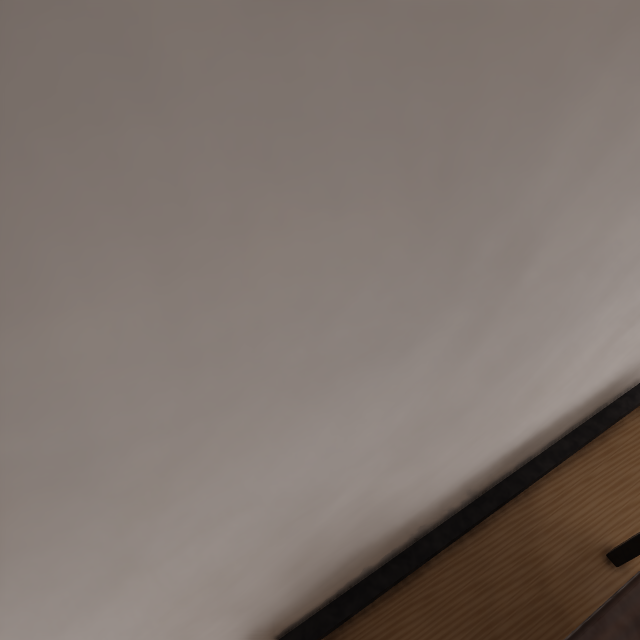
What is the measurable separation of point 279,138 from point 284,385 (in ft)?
0.932

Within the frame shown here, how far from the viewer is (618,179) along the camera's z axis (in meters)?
0.650

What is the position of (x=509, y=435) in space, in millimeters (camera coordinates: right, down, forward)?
(523, 319, 1413)

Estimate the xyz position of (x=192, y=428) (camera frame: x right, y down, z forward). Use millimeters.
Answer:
(-124, 106, 498)

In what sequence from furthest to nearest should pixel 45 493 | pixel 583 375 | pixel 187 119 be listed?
pixel 583 375 → pixel 45 493 → pixel 187 119

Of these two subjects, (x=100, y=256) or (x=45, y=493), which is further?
(x=45, y=493)

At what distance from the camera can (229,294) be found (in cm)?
39.7

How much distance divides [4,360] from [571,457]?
7.045 feet

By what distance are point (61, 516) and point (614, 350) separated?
4.626ft

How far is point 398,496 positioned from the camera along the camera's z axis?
1.178 metres

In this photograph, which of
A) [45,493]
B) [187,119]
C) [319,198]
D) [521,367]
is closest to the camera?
[187,119]

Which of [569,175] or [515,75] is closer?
[515,75]

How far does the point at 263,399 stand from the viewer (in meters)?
0.536

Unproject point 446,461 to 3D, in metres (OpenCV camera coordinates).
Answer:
(0.297, 0.333, 1.204)

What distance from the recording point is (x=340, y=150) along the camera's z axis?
1.176 ft

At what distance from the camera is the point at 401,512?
132.0cm

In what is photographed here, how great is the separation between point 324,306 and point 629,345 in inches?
53.01

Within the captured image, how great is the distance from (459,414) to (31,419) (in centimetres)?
78.9

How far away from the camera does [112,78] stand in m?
0.247

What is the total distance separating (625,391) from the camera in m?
2.163

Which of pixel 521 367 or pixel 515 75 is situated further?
pixel 521 367

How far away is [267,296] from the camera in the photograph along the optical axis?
0.424 meters

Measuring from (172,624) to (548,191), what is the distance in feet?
2.975
